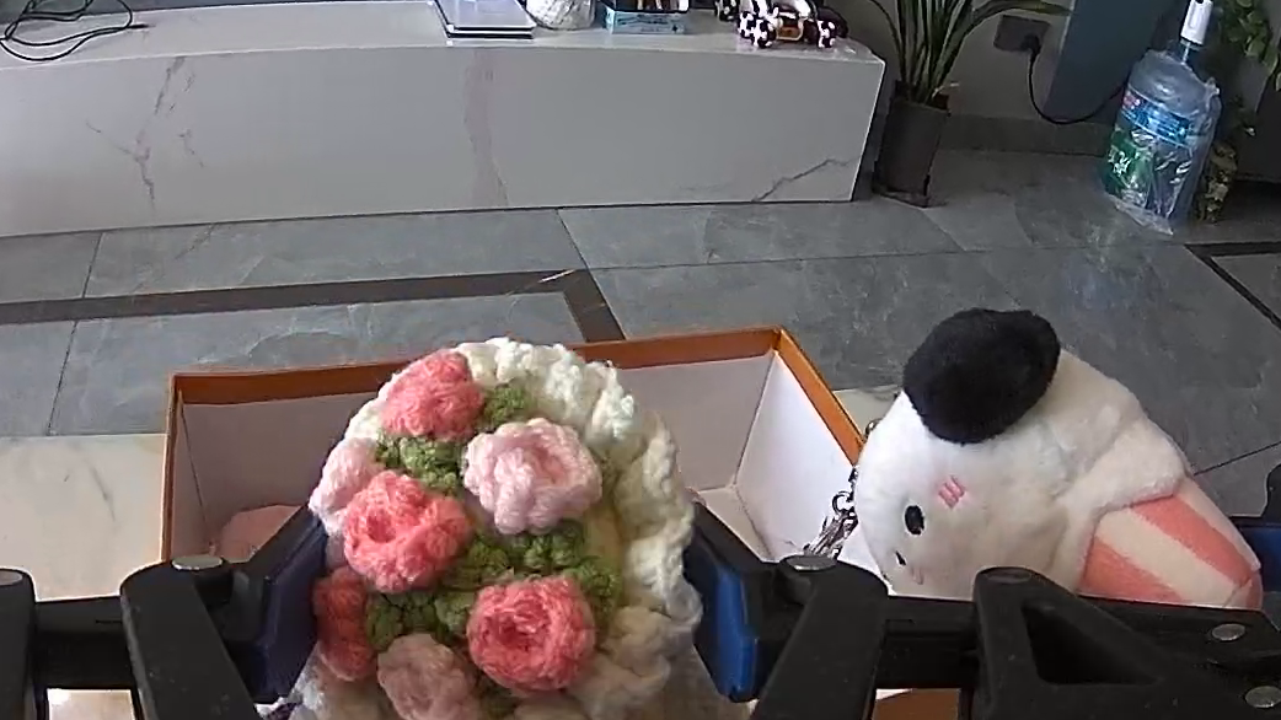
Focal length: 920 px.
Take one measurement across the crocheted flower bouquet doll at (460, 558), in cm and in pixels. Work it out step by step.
Real size: about 4.7 cm
Endpoints: (331, 568), (686, 542)
Apparent size = sqrt((686 - 331)^2 + (568 - 542)^2) = 356 px
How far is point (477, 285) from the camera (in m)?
1.393
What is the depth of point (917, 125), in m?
1.701
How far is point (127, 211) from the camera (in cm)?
143.0
